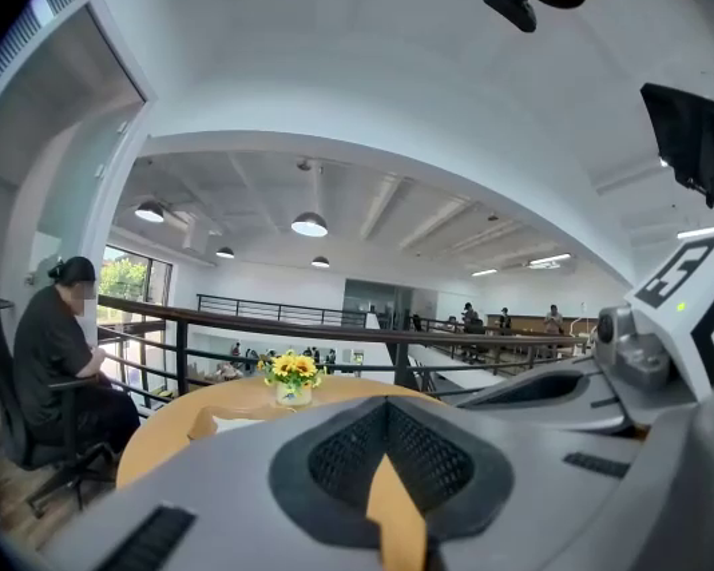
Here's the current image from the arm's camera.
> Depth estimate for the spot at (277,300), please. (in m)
Roughly 5.562 m.
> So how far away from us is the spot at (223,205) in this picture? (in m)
Roughly 4.151 m.
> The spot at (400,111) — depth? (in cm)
Roughly 112.7 cm.
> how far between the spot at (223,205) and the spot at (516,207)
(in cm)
Roughly 531.8 cm.
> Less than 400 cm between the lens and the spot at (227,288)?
No.
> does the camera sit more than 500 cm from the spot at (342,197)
No.
